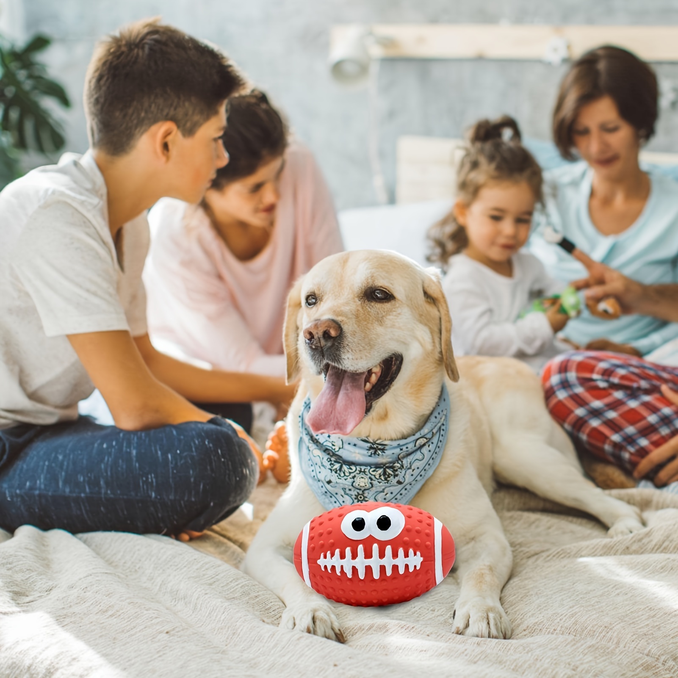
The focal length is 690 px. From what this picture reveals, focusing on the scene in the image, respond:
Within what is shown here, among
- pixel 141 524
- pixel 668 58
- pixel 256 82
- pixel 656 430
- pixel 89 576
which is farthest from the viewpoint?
pixel 256 82

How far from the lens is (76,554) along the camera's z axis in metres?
1.46

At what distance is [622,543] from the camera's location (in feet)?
4.97

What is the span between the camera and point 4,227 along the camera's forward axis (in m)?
1.70

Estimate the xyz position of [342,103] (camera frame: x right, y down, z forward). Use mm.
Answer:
(22, -1532, 4457)

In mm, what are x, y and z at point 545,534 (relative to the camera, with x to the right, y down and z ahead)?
(519, 492, 1727)

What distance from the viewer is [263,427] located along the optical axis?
2.56 metres

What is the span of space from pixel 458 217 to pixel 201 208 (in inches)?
41.8

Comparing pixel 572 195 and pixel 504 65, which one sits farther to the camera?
pixel 504 65

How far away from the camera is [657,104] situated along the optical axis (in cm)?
296

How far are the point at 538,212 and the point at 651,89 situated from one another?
0.67m

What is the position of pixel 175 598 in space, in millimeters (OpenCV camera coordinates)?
(-321, 510, 1349)

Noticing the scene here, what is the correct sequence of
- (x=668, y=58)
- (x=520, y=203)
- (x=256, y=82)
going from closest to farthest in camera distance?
(x=520, y=203), (x=668, y=58), (x=256, y=82)

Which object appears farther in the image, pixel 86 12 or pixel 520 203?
pixel 86 12

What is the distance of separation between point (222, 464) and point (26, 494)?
0.48 m

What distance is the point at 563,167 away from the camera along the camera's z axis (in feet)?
10.9

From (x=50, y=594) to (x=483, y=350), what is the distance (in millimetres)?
1702

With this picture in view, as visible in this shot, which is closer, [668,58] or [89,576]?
[89,576]

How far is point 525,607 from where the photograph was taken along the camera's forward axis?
1279 millimetres

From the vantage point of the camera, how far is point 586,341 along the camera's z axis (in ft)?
9.50

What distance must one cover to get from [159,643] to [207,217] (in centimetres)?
182

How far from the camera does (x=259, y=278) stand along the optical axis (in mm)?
2756

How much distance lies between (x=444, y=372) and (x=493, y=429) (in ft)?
1.35
